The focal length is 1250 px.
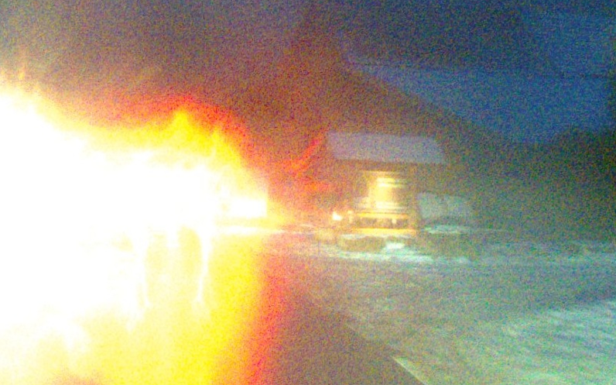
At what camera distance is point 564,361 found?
33.4ft

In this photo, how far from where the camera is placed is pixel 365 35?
48620 millimetres

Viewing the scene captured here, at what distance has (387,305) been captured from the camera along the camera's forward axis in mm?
15763

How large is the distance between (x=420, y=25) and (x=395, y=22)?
99cm

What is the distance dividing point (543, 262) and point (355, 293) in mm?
8357

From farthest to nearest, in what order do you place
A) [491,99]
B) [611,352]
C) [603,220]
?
1. [491,99]
2. [603,220]
3. [611,352]

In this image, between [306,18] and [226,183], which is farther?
[226,183]

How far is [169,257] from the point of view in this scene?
25.6 meters

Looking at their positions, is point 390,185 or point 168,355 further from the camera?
point 390,185

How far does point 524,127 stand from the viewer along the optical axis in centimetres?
3587

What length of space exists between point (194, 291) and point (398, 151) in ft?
26.3

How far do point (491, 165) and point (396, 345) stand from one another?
24988 mm

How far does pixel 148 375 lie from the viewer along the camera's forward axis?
9.97 meters

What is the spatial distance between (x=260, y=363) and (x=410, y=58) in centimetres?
3740

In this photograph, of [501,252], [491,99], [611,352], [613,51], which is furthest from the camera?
[491,99]

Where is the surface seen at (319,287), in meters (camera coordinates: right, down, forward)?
(0.18, 1.34, 18.46)

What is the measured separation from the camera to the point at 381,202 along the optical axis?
32.4 m

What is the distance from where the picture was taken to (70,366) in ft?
34.4

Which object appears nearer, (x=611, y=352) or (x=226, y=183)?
(x=611, y=352)

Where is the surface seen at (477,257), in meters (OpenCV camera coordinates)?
(3.47, 1.27, 25.83)

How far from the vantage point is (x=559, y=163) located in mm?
28963

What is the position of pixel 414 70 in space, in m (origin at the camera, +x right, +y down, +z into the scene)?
(3.83, -4.16, 45.05)

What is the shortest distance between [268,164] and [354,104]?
9.16m
